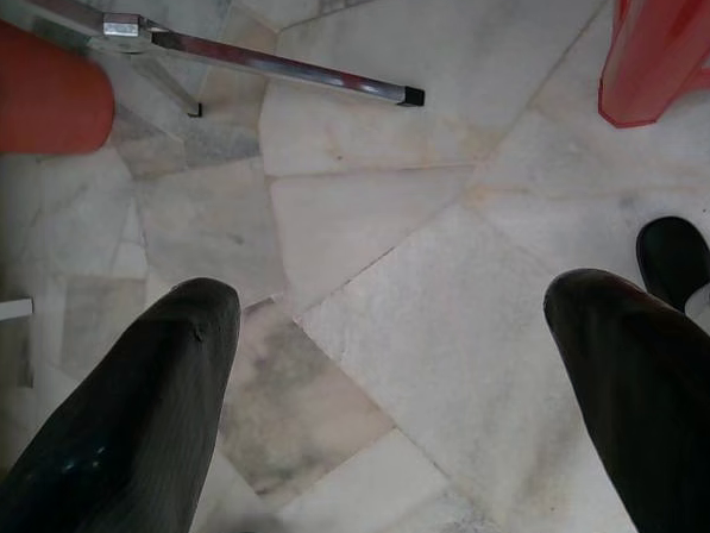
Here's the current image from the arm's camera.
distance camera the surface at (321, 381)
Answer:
754mm from the camera.
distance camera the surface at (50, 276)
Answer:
1047mm from the camera.
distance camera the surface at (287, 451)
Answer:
796mm from the camera.
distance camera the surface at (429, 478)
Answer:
688mm from the camera.
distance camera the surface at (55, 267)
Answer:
1038mm from the camera.
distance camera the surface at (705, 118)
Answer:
526mm from the camera.
